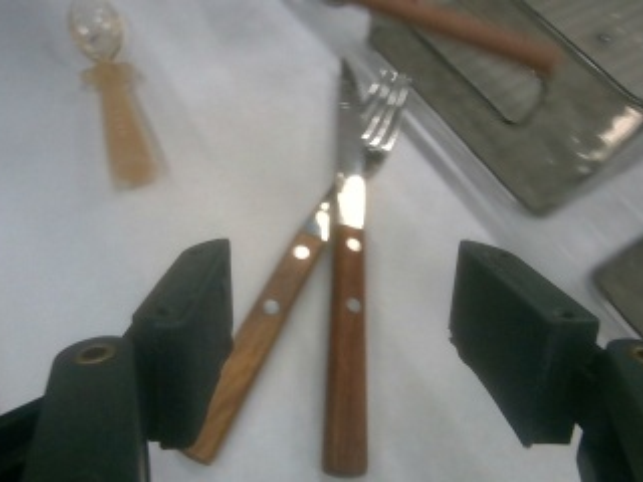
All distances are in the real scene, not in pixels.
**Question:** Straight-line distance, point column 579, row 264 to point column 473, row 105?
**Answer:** 0.089m

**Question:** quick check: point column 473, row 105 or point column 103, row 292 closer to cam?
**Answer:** point column 103, row 292

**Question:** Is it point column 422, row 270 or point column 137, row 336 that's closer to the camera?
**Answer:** point column 137, row 336

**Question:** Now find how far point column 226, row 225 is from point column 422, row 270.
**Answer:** 0.093m

